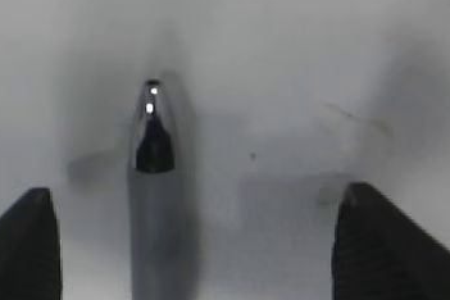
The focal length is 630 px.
My fingers reach the pen once I move 0.6 cm to the left, 0.7 cm down and 0.1 cm forward.
